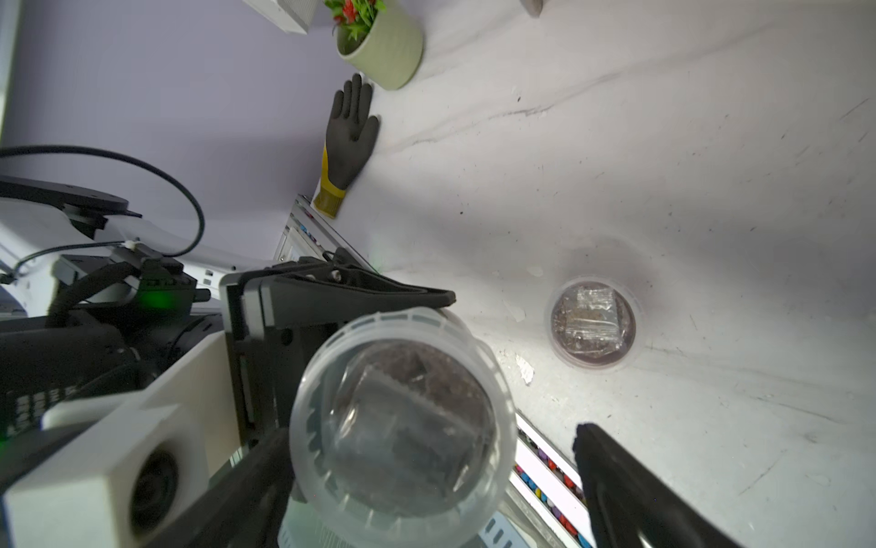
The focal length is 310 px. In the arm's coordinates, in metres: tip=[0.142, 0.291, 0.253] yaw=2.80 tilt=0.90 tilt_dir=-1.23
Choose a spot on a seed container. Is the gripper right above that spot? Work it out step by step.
Seed container: pixel (403, 427)
Going straight down, the gripper lands at: (434, 442)
Error right in the image ≈ -0.009 m
Error up in the image ≈ 0.003 m
Image right, in the arm's axes = (cos(yaw), sin(yaw)) = (cos(2.80), sin(2.80)) = (-0.942, 0.335)
Image up, in the arm's axes = (-sin(yaw), cos(yaw)) = (-0.335, -0.942)
Move = error right × image right + error up × image up = -0.009 × (-0.942, 0.335) + 0.003 × (-0.335, -0.942) = (0.007, -0.006) m
Target = tip + move = (0.142, 0.291) + (0.007, -0.006) = (0.149, 0.285) m
Length of the move = √(0.007² + (-0.006)²) = 0.009 m
Lined up (within 0.02 m)? 0.009 < 0.02, so yes
